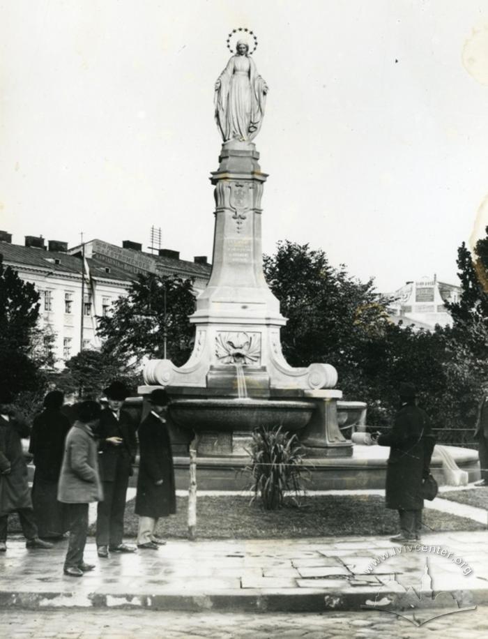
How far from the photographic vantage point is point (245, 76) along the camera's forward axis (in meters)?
19.1

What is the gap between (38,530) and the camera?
1073 cm

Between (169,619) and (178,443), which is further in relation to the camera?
(178,443)

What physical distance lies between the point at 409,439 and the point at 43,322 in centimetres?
6127

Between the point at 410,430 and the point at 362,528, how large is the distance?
134cm

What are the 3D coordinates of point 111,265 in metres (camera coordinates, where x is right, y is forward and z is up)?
(-10.37, 78.75, 4.22)

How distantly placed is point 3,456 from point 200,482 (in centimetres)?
498

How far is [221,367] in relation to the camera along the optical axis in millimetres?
17750

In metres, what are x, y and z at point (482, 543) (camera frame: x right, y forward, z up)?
(2.50, 10.56, -2.34)

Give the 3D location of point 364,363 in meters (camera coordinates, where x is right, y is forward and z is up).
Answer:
(6.68, 56.06, -2.42)

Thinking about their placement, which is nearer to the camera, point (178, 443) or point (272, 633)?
point (272, 633)

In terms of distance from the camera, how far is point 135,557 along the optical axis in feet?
31.7

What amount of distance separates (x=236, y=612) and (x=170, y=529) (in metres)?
3.56

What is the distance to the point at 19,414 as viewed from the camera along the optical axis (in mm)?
11078

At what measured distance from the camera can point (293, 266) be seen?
1950 inches

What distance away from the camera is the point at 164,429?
10.4 meters

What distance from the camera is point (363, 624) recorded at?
7.44 meters

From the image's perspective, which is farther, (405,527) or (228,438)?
(228,438)

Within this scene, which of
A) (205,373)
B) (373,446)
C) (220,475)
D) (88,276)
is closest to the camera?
(220,475)

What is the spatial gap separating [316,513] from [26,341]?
3716 cm

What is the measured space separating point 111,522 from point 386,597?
3.21 meters

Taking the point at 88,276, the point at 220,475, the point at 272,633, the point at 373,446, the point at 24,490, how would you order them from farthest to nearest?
the point at 88,276, the point at 373,446, the point at 220,475, the point at 24,490, the point at 272,633

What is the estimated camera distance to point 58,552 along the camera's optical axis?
33.4 ft
